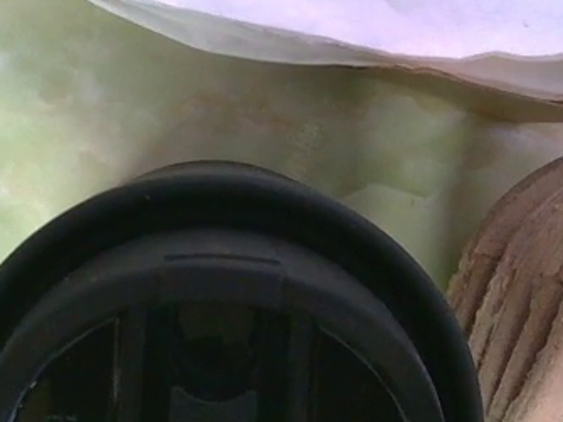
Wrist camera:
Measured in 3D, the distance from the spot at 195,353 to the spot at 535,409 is 79 millimetres.
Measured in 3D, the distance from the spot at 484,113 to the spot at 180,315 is 151 millimetres.
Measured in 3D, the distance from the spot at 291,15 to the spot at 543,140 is 102 millimetres.
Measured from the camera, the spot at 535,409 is 134 millimetres away.
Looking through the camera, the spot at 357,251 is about 102 millimetres away.
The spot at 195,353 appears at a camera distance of 90 millimetres.
